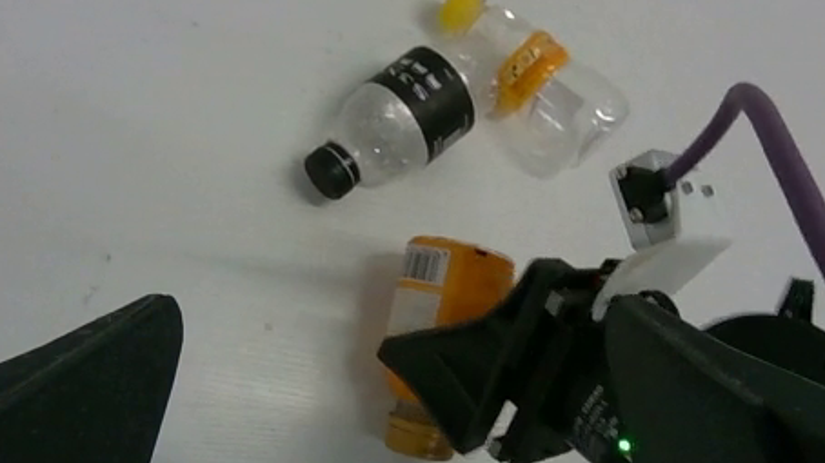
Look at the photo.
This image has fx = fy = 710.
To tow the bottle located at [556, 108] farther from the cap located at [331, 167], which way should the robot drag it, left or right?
right
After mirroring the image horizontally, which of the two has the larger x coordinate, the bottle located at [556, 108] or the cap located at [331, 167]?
the cap
